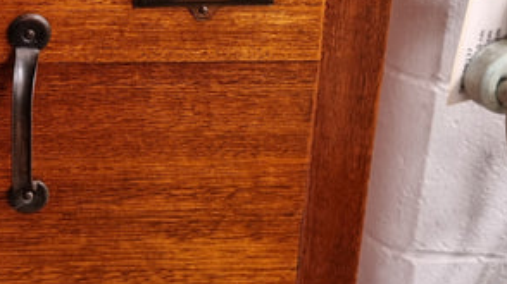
In this image, the depth of the dark metal drawer handle @ [25, 111] is roughly 899 mm.
Between pixel [214, 145] and the dark metal drawer handle @ [25, 111], the distance is 115 mm.
The range from the camera to pixel [237, 166] is 940 mm.
Pixel [214, 145] sits 935 mm from the camera.
A string stretched from pixel [130, 40] to pixel [237, 166] would measure 101 mm.
